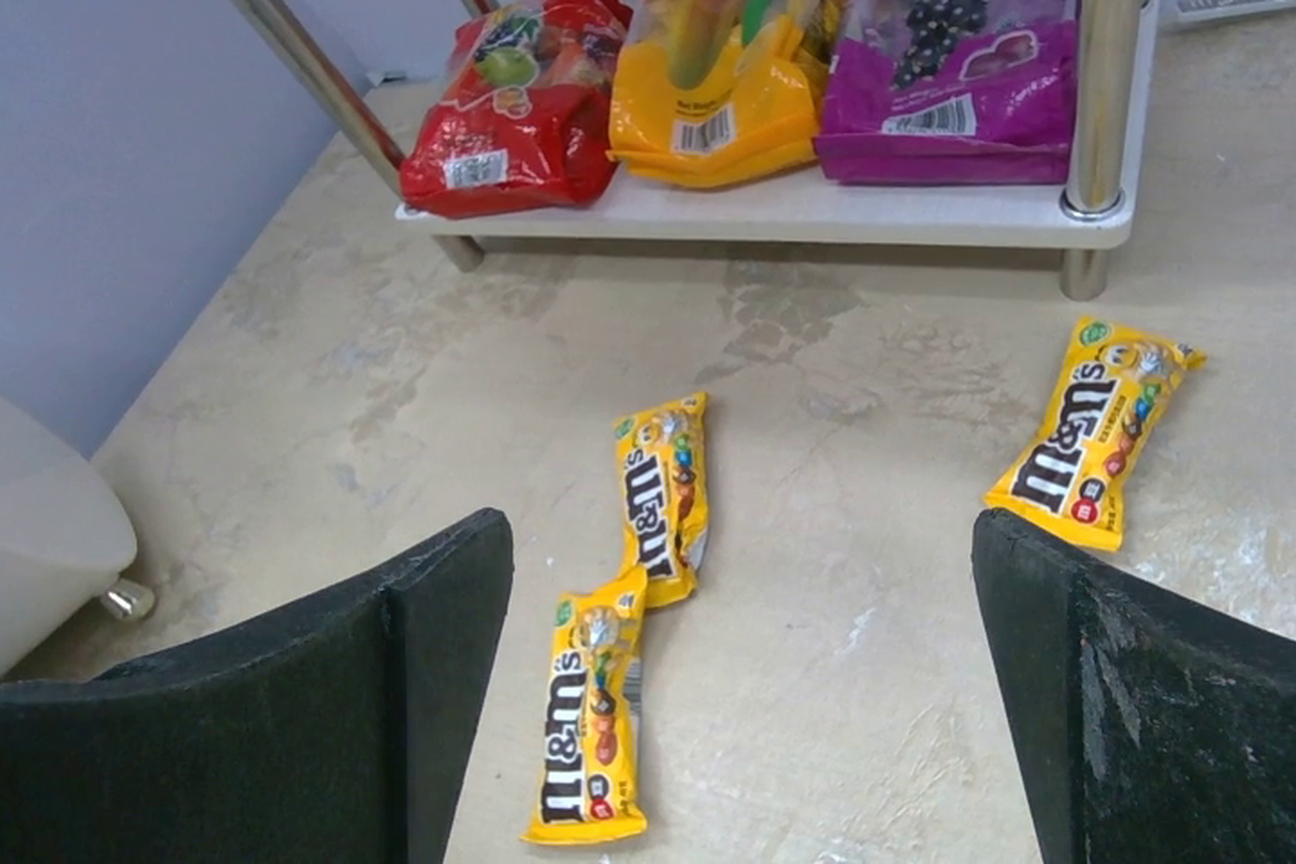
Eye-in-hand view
Query: Scanning upward from the bottom edge of the image, which of the packet located at (659, 436) or the red pouch located at (510, 144) do you hit first?
[1] the packet
[2] the red pouch
Result: [1]
Query: If this photo were mirrored horizontally, would the red pouch located at (510, 144) appear to the left or right of the purple pouch located at (951, 90)?
[1] right
[2] left
Result: [1]
Query: Suppose the image is rotated so its right edge becomes the top edge. Would the packet located at (659, 436) be above or below the purple pouch located at (951, 90)?
[1] above
[2] below
Result: [2]
